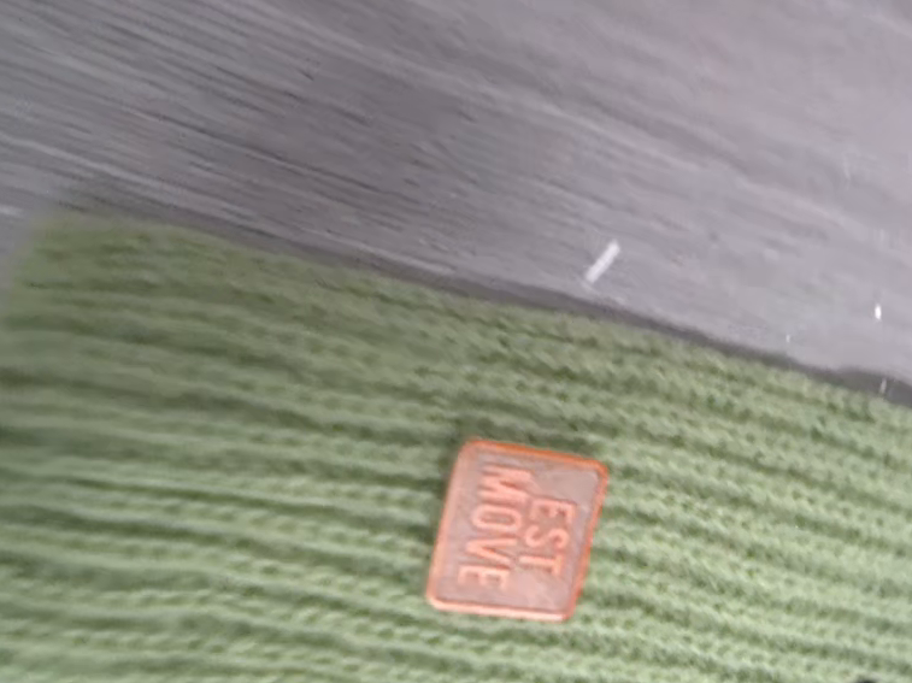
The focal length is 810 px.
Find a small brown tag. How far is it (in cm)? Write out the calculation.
Location: (525, 499)
Endpoints: (497, 615), (536, 449)
Apparent size = sqrt((536 - 497)^2 + (615 - 449)^2) = 171 px
Actual size ≈ 3.2 cm
Distance = focal length * actual size / apparent size = 810 * 3.2 / 171 = 15.2 cm
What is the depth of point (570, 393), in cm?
16.3
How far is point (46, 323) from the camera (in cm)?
13.8
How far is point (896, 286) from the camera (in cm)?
18.4
